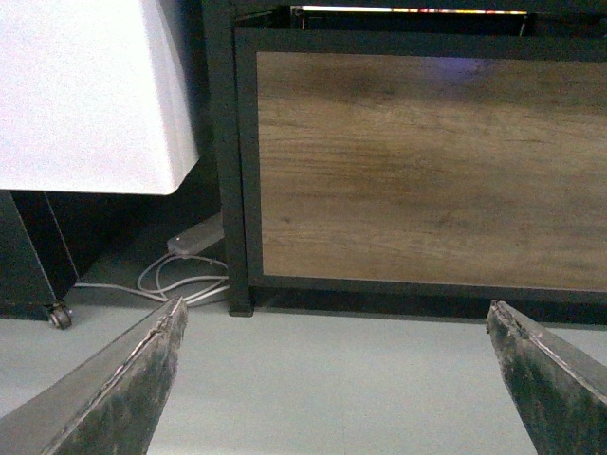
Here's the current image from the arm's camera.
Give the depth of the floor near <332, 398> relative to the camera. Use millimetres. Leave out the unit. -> 662
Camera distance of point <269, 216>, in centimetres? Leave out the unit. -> 65.4
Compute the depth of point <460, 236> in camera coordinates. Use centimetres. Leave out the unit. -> 64.8
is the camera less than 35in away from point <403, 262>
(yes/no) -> Yes
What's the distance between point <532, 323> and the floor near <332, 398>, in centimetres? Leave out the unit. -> 63.8
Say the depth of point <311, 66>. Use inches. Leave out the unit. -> 20.4
